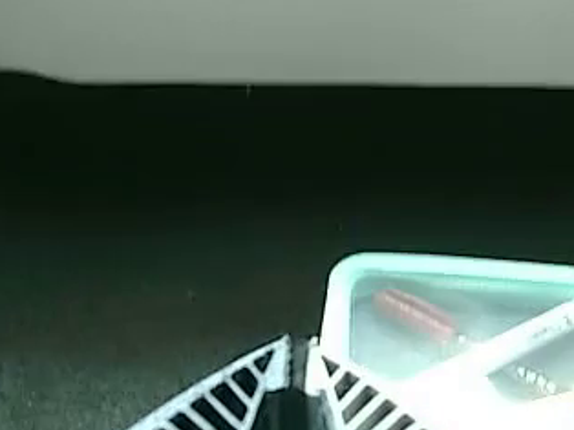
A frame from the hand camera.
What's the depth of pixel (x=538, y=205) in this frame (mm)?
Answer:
Around 450 mm.
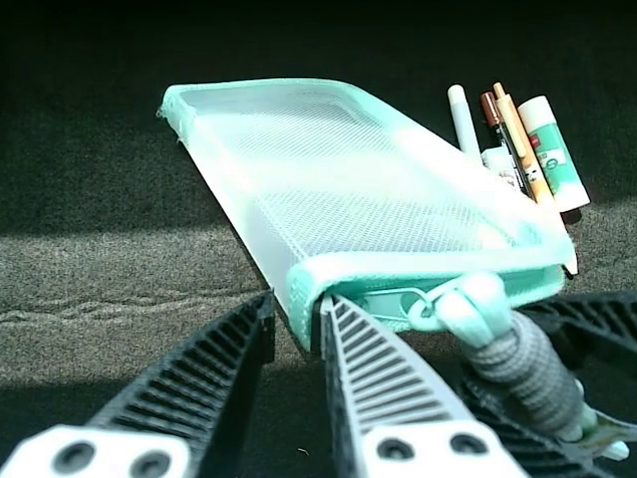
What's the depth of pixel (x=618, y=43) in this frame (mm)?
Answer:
Around 365 mm.
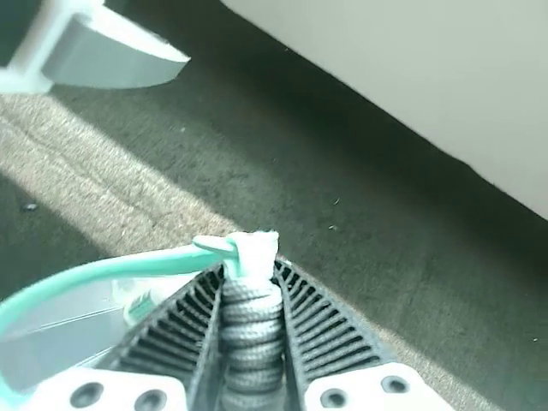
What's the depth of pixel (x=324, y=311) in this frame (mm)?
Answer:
Around 102 mm.
